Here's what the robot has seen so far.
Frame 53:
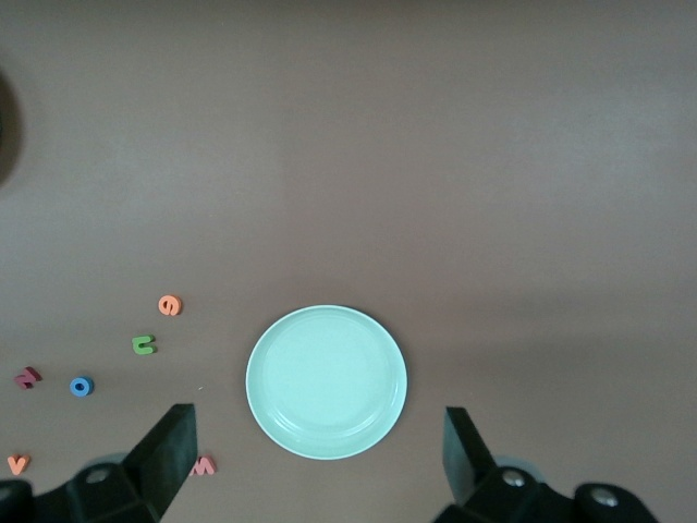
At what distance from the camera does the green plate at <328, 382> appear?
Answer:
Roughly 535 mm.
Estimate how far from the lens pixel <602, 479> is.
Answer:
554 mm.
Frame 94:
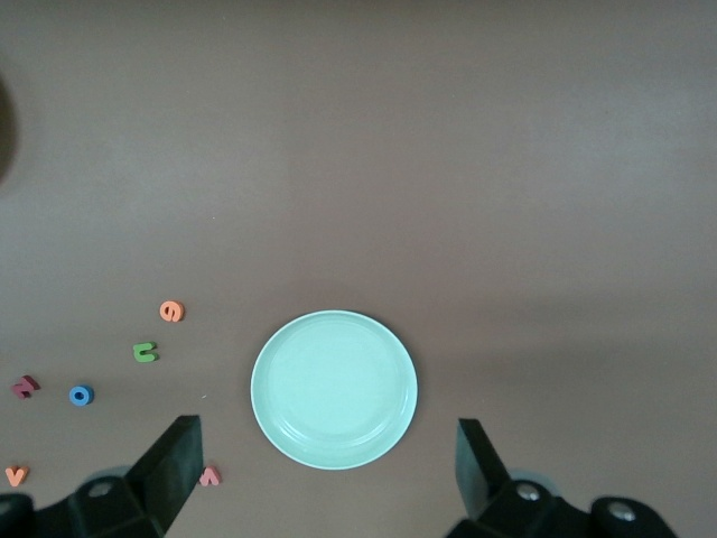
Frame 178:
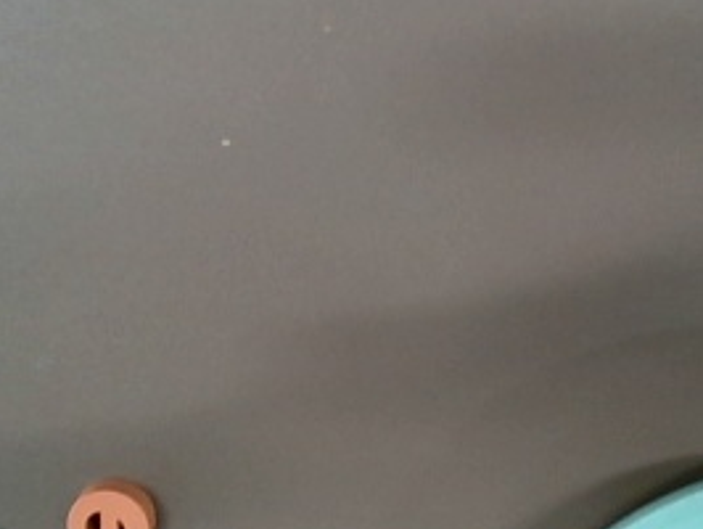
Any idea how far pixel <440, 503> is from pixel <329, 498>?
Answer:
34 mm or so.
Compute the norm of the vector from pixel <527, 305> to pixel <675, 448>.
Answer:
It comes to 64 mm.
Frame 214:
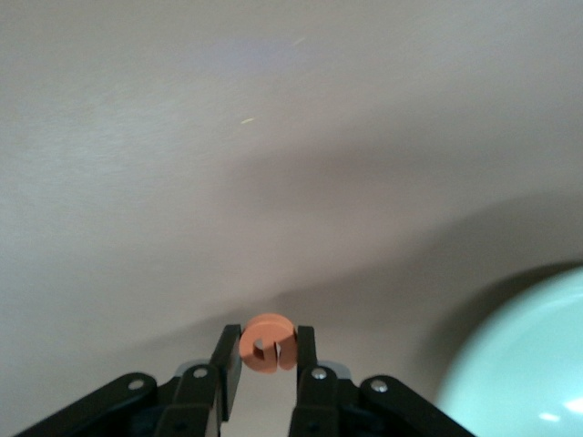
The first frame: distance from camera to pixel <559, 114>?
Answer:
Around 506 mm.
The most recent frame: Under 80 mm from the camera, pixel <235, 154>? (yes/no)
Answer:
No
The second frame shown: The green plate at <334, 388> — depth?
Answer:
Maybe 532 mm.
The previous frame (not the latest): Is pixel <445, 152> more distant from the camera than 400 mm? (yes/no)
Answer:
No
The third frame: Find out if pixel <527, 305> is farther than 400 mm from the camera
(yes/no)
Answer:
No
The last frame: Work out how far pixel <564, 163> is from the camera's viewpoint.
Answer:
About 174 mm from the camera.
